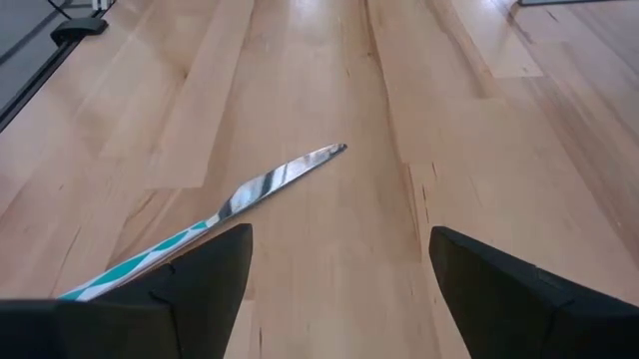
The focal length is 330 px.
Prompt: Along the gripper's forward direction, how far do the fingertips have left to the knife seen at column 235, row 204? Use cm.
Response: Still 9.8cm.

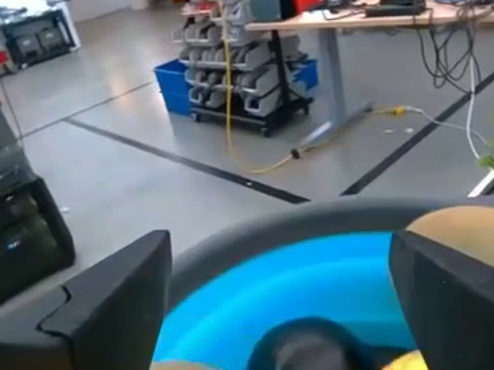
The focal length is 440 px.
Prompt: Along the gripper's forward direction, how far do the fingertips have left to the dark ball? Use cm.
Response: Still 4.3cm.

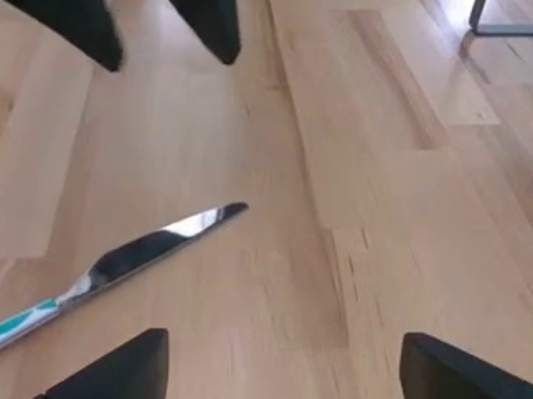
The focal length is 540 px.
Prompt: Along the gripper's forward direction, how far do the fingertips have left to the knife seen at column 2, row 343? Use cm.
Response: Still 10.4cm.

